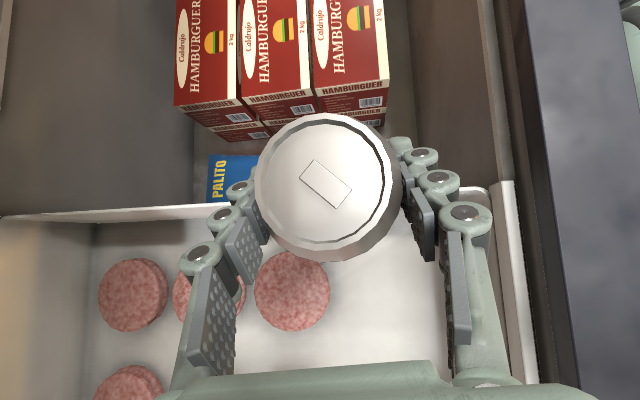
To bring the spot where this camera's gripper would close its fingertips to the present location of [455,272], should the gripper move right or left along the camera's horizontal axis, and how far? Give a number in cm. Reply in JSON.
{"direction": "right", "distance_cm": 2.8}

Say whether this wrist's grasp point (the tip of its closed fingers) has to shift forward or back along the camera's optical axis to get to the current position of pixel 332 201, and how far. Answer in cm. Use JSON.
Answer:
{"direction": "back", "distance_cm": 3.8}

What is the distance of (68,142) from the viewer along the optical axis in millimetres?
453

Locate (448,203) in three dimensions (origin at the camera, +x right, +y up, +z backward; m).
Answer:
(0.043, -0.001, -0.097)

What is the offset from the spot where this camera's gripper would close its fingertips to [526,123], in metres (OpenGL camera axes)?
(0.152, 0.050, -0.070)

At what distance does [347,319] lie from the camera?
0.383 m

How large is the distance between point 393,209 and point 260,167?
57 mm

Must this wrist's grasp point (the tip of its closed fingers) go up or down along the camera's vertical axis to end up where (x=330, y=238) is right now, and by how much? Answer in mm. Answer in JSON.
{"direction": "down", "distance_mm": 24}

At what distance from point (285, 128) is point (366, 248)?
0.059 meters

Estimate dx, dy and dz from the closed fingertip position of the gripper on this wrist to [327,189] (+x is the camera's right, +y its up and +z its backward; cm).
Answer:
(-0.3, -0.5, 3.7)

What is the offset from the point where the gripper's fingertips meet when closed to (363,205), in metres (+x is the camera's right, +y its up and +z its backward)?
(0.011, -0.011, 0.039)

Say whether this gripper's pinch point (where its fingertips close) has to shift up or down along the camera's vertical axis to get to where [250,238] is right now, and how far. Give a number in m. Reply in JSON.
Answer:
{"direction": "down", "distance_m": 0.025}

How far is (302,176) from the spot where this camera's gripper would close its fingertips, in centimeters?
3.7

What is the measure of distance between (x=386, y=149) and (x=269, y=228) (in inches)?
2.33

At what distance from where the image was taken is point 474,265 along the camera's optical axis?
2.82 inches

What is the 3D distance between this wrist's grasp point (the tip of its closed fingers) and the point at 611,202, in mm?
189

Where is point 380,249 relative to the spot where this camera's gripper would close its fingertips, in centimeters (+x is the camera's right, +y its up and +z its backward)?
(7.6, -7.6, -23.7)

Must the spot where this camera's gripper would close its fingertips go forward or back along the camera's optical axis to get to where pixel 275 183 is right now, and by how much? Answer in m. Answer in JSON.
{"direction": "back", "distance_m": 0.031}

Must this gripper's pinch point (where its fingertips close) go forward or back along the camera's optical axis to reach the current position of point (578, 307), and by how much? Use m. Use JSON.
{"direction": "forward", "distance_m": 0.034}

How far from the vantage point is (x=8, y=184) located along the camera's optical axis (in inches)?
14.72
